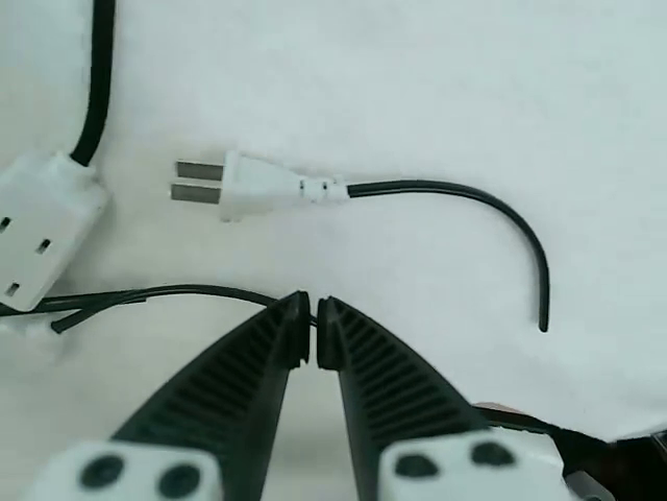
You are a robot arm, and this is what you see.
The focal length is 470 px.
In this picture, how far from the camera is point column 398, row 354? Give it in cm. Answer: Roughly 10.6 cm.
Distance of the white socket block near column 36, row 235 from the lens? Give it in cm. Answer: Roughly 14.5 cm.
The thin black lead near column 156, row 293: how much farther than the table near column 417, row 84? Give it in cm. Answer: Roughly 3.4 cm.
